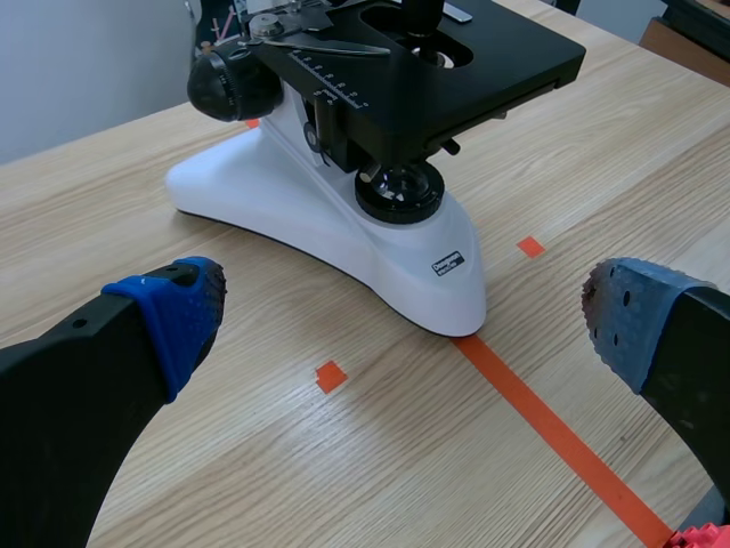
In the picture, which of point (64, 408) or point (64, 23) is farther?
point (64, 23)

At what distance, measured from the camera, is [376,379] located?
1.048ft

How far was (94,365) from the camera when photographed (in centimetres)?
7.3

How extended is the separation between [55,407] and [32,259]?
397 millimetres

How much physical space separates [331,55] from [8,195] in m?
0.37

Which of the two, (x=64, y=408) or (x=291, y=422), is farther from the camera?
(x=291, y=422)

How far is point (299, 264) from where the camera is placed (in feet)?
1.25

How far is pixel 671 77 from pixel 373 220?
54.0 cm

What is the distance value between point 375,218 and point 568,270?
0.18m

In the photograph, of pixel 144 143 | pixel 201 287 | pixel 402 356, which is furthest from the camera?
pixel 144 143

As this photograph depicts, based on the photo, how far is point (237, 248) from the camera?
0.39 meters

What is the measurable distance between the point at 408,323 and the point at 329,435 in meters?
0.10

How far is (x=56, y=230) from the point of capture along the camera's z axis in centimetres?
39.9

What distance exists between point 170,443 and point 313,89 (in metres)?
0.24

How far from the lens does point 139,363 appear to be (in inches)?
3.35

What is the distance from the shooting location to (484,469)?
0.28 meters

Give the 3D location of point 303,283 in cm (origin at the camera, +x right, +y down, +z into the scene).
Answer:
(-5.3, 0.1, 36.9)

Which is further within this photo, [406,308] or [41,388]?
[406,308]

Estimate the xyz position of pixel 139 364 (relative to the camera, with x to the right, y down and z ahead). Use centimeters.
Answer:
(-4.4, 1.6, 8.5)

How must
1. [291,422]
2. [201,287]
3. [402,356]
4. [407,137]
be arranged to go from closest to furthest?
[201,287] → [407,137] → [291,422] → [402,356]

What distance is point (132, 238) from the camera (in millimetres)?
395

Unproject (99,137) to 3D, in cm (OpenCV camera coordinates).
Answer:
(-29.3, -15.7, 48.3)

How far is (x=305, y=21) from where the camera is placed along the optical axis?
267mm
